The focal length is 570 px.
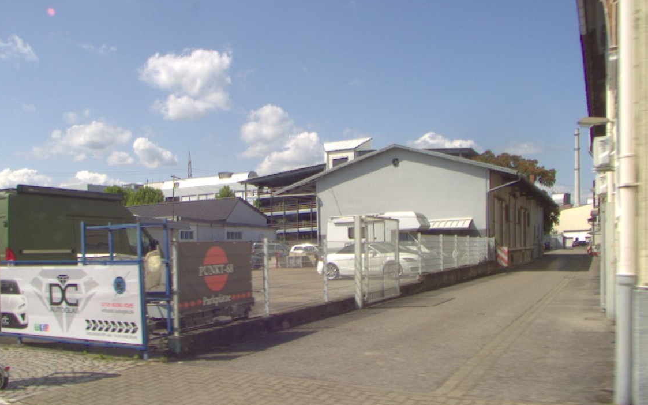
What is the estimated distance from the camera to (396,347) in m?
8.24

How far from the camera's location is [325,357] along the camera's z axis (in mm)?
7402

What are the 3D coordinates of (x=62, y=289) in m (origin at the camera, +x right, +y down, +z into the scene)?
(-3.77, 1.18, 7.70)

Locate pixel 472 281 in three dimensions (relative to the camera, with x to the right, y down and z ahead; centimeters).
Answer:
(605, 320, 2422)

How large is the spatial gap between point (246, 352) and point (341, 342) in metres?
1.60

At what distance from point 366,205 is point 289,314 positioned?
86.9 ft

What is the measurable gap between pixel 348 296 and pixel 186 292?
613 cm

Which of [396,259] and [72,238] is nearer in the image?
[72,238]

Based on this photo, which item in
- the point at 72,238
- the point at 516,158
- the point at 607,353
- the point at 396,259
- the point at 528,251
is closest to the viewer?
the point at 607,353

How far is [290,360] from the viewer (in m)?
7.22

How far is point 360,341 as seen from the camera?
348 inches

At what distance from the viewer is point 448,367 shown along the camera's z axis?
269 inches

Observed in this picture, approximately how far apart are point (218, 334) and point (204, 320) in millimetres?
309

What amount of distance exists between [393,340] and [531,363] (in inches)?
90.1

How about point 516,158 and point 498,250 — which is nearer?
point 498,250

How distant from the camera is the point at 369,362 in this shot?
23.1 ft

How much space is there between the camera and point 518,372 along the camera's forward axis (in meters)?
6.60

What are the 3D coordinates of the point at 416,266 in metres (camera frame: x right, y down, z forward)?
(2.92, 1.99, 18.69)

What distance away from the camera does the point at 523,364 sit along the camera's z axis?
7086mm

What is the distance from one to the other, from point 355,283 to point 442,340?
182 inches

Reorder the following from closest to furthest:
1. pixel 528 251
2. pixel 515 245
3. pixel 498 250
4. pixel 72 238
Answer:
1. pixel 72 238
2. pixel 498 250
3. pixel 515 245
4. pixel 528 251

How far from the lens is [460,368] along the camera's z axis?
22.6 ft

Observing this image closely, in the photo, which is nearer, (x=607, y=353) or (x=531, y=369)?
(x=531, y=369)
